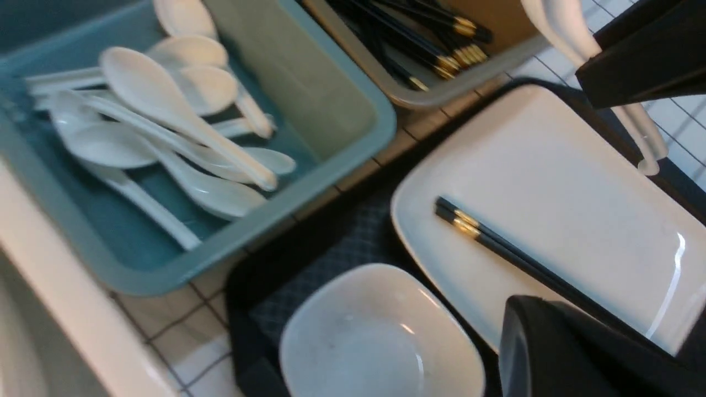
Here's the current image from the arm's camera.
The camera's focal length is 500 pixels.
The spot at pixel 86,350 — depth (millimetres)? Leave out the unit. 203
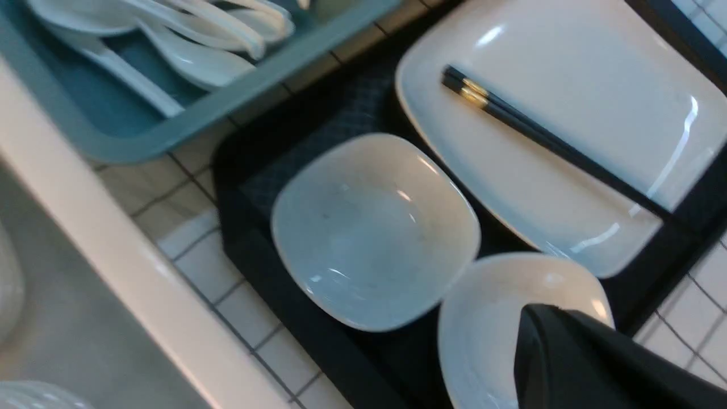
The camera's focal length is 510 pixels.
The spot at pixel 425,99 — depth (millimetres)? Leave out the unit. 385
